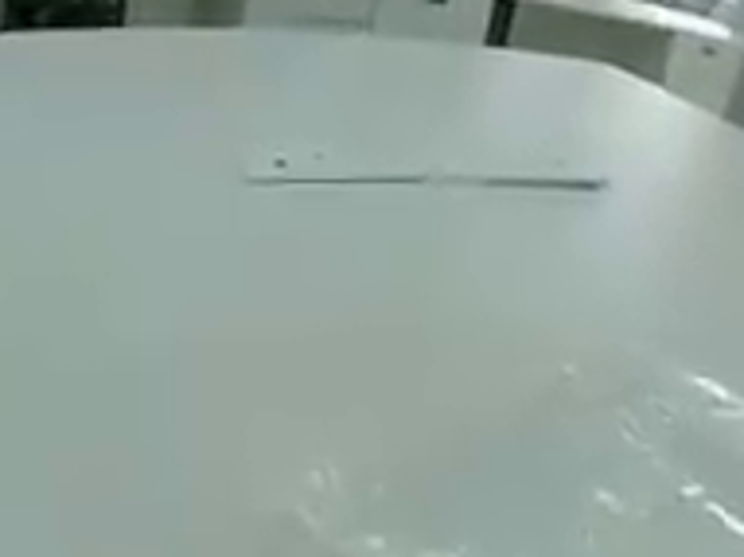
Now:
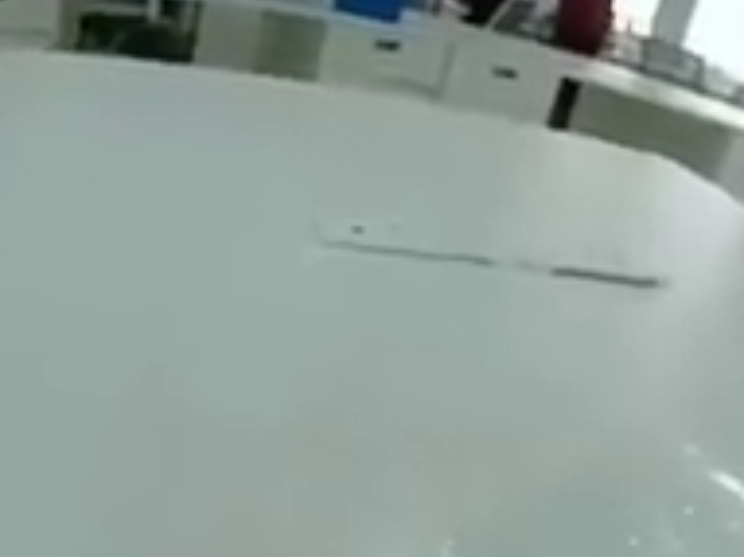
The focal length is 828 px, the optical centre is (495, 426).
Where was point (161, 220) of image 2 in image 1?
[85, 186]
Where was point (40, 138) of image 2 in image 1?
out of view
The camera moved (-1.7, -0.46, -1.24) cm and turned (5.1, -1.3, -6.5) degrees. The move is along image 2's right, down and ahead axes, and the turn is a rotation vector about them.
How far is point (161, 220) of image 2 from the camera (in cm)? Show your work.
In image 1: (85, 186)
Lens distortion: too large to triangulate
Depth ≈ 51.1 cm
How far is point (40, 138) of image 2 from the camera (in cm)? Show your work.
In image 1: out of view, so can't triangulate
Depth ≈ 59.3 cm
